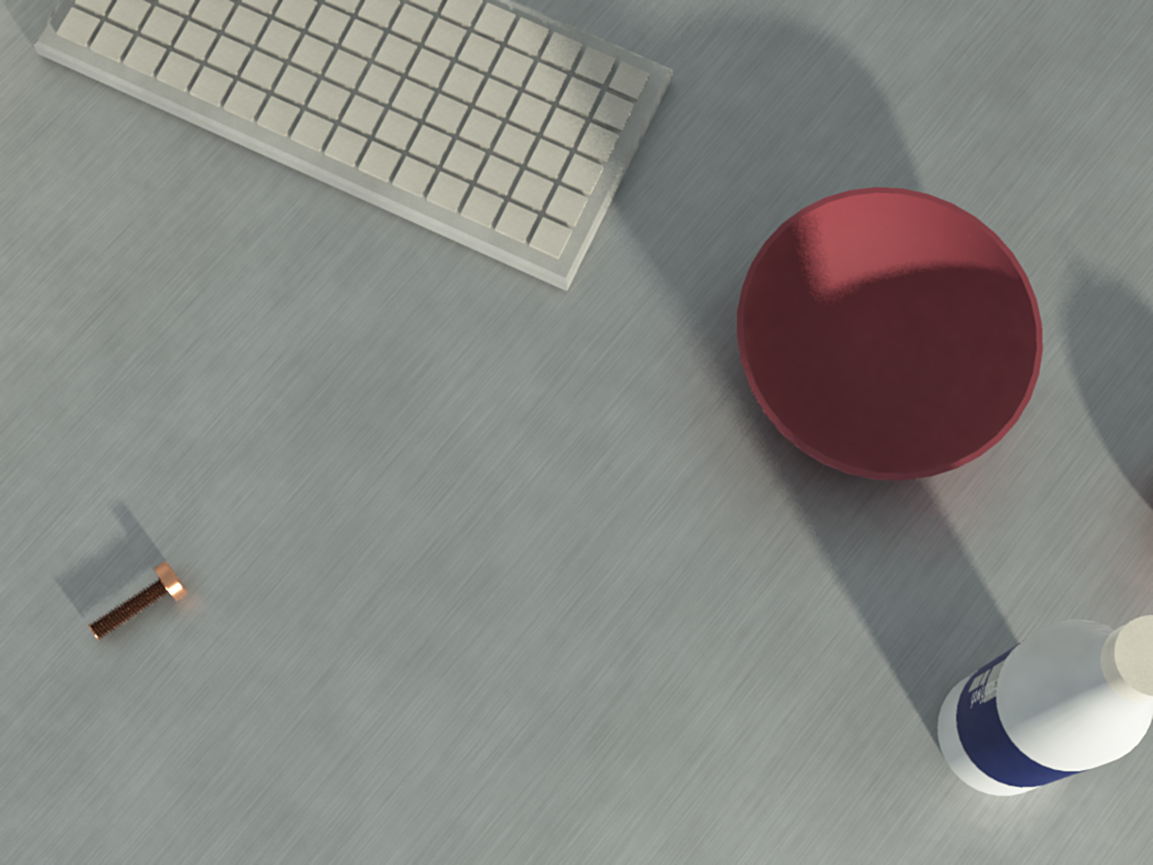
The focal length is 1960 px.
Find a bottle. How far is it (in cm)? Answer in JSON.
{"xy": [1050, 706], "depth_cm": 77.7}
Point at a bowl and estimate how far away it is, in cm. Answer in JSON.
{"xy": [889, 333], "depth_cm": 98.3}
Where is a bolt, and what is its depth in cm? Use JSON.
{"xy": [140, 601], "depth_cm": 92.4}
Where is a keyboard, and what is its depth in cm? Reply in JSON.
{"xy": [396, 104], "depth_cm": 99.2}
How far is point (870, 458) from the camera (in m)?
0.950
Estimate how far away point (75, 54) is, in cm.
99.6
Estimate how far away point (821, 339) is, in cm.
98.1
